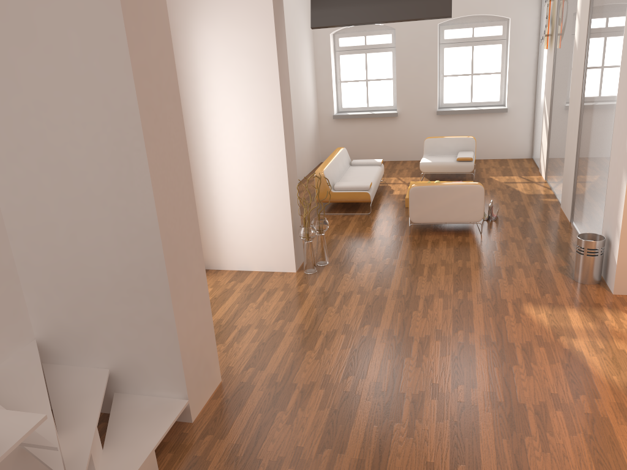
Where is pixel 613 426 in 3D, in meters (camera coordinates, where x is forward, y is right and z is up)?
(3.39, 1.87, -1.20)

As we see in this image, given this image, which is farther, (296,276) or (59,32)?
(296,276)

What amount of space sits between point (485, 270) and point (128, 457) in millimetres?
4009

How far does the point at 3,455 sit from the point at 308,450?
1784 millimetres

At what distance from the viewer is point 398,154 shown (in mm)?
11319

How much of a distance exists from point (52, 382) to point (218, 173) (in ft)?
9.53

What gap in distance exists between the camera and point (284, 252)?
6035 millimetres

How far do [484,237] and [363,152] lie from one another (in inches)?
205

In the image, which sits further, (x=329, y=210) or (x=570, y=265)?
(x=329, y=210)

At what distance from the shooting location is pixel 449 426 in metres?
3.50

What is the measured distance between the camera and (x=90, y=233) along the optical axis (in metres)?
3.39

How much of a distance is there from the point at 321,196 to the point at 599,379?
4831 mm

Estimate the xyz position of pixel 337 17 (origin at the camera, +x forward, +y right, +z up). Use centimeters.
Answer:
(543, 24, 218)

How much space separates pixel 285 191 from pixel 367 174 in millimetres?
3246

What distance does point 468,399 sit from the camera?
12.3 feet

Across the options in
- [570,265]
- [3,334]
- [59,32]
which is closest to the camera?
[59,32]

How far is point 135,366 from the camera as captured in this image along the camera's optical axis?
144 inches

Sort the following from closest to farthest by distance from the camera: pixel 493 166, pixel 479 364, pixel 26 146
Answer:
1. pixel 26 146
2. pixel 479 364
3. pixel 493 166

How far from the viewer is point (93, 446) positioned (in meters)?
3.05

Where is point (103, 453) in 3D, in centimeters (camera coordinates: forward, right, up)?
(321, -124, -129)

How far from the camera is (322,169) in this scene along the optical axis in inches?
315

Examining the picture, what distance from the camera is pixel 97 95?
10.0ft

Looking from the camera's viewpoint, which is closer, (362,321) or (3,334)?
(3,334)
